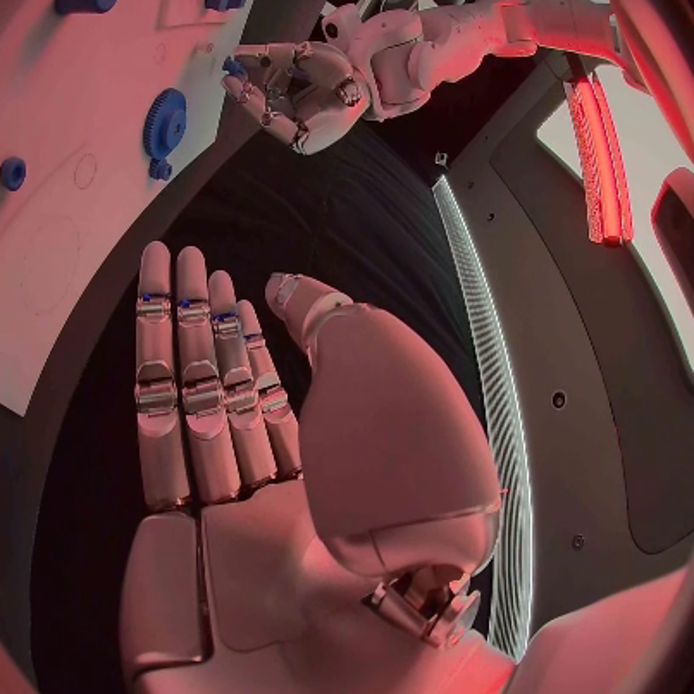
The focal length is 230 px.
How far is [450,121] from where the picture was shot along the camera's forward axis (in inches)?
88.39

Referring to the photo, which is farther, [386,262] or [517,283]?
[517,283]

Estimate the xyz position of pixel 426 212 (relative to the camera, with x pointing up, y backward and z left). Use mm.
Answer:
(1122, -2220, -858)

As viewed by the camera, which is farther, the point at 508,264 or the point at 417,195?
the point at 417,195

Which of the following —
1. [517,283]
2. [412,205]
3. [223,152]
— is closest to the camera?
[223,152]

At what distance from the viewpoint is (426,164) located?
262.4 cm

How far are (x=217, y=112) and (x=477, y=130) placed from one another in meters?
3.427

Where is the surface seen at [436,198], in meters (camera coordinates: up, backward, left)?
(1.554, -2.724, -1.223)

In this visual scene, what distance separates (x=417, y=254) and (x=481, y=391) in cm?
97.0

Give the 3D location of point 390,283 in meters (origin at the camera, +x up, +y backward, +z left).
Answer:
(0.284, -1.271, -0.245)

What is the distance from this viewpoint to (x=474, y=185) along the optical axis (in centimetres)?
221.4

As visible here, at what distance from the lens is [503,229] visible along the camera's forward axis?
70.88 inches

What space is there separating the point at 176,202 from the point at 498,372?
6.376 feet

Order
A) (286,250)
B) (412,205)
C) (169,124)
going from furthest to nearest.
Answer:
(412,205), (286,250), (169,124)

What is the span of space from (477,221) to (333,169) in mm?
1663

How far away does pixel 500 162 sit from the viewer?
1.910 m

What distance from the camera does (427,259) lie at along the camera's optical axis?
1767 mm

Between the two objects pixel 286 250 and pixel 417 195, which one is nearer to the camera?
pixel 286 250

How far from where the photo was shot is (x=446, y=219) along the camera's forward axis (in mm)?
2482

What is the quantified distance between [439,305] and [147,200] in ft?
5.578

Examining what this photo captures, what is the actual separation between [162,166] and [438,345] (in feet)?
4.808

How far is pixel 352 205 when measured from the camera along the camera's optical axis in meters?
1.300

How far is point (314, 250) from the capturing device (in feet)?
3.145
